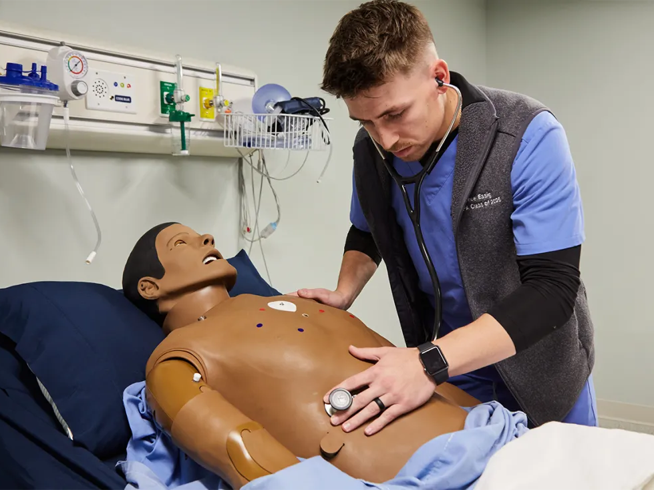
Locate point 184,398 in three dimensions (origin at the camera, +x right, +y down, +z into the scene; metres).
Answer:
(-0.26, 0.28, 1.10)

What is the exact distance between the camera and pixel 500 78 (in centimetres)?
348

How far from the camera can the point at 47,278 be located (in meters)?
1.68

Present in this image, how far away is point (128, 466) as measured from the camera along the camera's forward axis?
1.16m

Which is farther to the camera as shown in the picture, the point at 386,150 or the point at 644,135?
the point at 644,135

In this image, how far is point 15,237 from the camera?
160cm

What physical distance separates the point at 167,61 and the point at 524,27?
7.54 feet

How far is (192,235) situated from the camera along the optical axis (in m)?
1.58

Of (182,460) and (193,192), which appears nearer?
(182,460)

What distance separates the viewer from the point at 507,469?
94 centimetres

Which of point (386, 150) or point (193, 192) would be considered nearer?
point (386, 150)

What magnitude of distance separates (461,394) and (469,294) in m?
0.25

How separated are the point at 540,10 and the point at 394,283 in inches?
95.1

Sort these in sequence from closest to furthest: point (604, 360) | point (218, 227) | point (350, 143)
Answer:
1. point (218, 227)
2. point (350, 143)
3. point (604, 360)

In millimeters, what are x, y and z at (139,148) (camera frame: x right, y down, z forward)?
(-571, -295, 1833)

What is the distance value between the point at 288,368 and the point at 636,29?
2707 mm

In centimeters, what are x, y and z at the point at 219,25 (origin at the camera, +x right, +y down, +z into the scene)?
(-37, -76, 207)

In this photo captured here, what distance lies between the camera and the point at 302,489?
0.91 metres

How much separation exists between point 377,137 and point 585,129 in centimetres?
230

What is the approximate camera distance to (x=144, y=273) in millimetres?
1527

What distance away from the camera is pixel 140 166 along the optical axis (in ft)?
6.19

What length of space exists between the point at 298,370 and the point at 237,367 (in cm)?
13

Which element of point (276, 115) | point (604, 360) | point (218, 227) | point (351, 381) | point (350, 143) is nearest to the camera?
point (351, 381)
